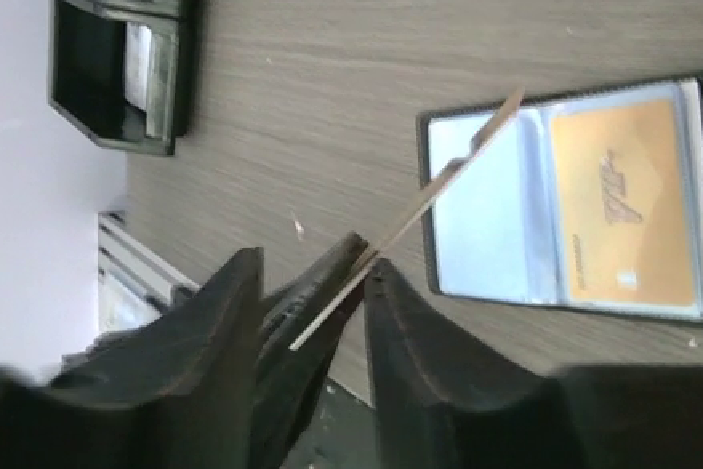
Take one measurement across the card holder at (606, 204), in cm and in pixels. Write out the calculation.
Actual span ≈ 10.0 cm
Edges: (590, 311), (617, 87)
Span in the image = √((617 − 590)² + (311 − 87)²) = 226 px
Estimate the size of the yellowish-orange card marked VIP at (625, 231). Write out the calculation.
Actual span ≈ 8.4 cm
Edges: (611, 107), (633, 301)
Span in the image = √((633 − 611)² + (301 − 107)²) = 195 px
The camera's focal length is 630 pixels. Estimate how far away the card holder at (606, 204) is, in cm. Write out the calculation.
Distance = focal length × actual span / span in the image = 630 × 10.0 / 226 = 27.9 cm
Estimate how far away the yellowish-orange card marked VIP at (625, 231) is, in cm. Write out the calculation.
Distance = focal length × actual span / span in the image = 630 × 8.4 / 195 = 27.1 cm
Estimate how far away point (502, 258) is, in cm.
31.7
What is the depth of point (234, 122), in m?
0.514
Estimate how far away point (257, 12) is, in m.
0.473
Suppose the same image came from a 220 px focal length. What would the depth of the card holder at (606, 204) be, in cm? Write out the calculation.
Distance = focal length × actual span / span in the image = 220 × 10.0 / 226 = 9.7 cm
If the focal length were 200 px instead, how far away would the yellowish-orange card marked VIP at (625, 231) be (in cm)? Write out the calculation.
Distance = focal length × actual span / span in the image = 200 × 8.4 / 195 = 8.6 cm
